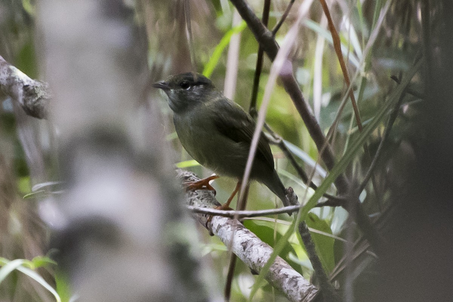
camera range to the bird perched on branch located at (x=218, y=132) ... 14.0 inches
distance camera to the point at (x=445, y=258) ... 6.4 inches
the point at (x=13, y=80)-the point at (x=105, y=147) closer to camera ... the point at (x=105, y=147)
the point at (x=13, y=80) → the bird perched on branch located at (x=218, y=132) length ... 4.4 inches
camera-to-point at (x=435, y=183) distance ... 6.6 inches
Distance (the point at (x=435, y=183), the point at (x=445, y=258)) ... 0.8 inches
